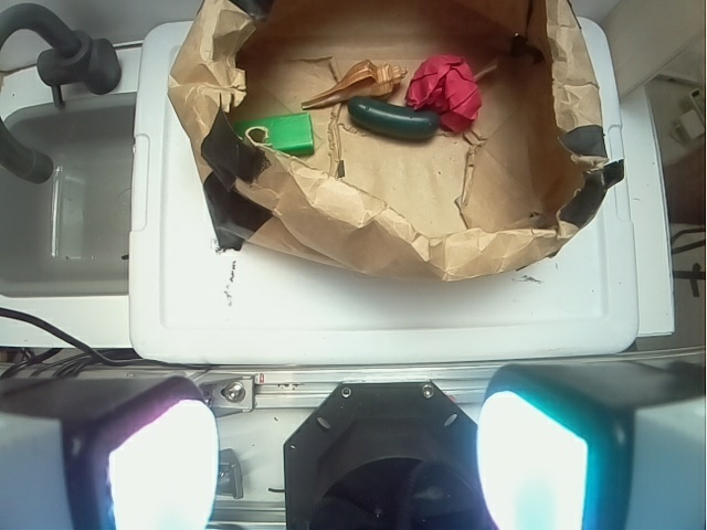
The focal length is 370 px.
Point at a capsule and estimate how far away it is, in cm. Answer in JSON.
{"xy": [394, 117], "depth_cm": 28.3}
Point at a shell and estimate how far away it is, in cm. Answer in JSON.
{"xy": [359, 83], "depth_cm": 28.4}
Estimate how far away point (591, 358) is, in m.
0.282
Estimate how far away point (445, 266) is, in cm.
18.3
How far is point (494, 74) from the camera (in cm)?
29.7
